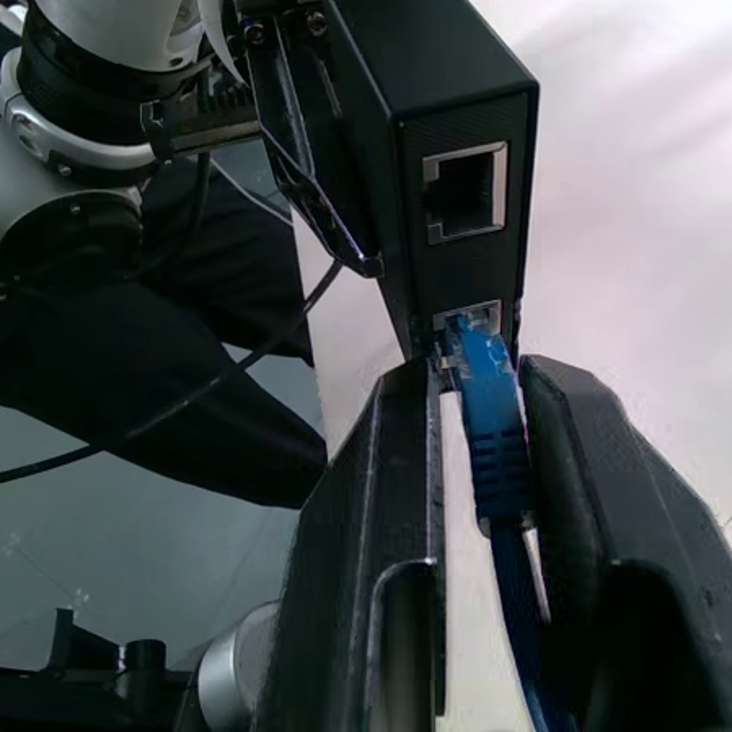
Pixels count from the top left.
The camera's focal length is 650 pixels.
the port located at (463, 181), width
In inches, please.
0.5

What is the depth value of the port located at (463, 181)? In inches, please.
3.6

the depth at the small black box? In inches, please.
3.2

